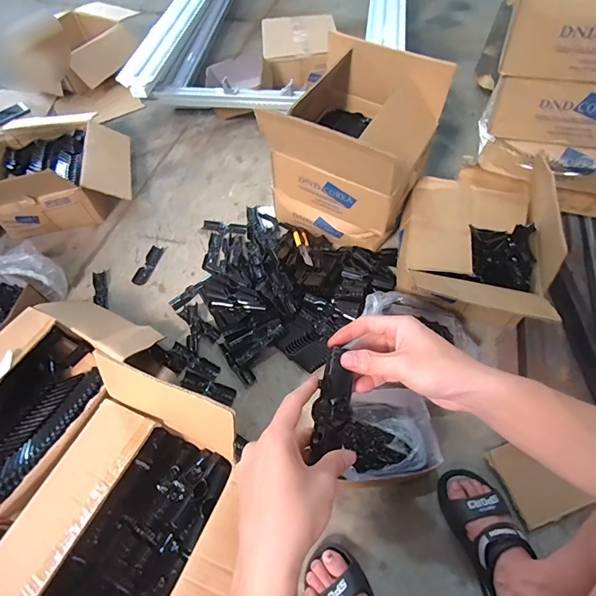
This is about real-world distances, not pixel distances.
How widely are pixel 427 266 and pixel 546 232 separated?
24.3 cm

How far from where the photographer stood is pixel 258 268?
979 millimetres

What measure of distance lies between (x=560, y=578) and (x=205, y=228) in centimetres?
104.3

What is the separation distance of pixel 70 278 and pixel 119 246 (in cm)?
15.1

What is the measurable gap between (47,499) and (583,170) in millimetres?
1186

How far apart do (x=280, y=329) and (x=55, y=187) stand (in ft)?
2.325

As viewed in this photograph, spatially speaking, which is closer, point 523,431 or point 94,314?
point 523,431

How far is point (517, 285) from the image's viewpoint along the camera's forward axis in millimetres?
840

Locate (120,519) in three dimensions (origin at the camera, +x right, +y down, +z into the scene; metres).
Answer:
(-0.321, 0.401, 0.710)

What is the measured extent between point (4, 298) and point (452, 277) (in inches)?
42.28

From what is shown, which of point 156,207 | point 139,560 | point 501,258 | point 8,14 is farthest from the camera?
point 8,14

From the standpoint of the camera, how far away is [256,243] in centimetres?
108.4

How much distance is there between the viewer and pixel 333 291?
0.928 m

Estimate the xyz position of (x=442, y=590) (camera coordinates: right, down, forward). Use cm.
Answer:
(24.5, 49.3, 66.2)

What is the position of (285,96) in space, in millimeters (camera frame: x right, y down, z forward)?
(-37, -609, 1187)

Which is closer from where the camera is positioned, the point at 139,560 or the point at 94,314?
the point at 139,560

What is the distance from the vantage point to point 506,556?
60.9cm

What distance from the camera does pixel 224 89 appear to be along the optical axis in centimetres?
122.2

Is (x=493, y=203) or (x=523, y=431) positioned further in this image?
(x=493, y=203)

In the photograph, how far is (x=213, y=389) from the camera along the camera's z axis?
0.864 m

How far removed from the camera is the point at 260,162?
1249 millimetres

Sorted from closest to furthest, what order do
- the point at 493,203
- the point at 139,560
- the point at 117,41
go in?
the point at 139,560, the point at 493,203, the point at 117,41

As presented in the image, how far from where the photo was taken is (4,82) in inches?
76.89
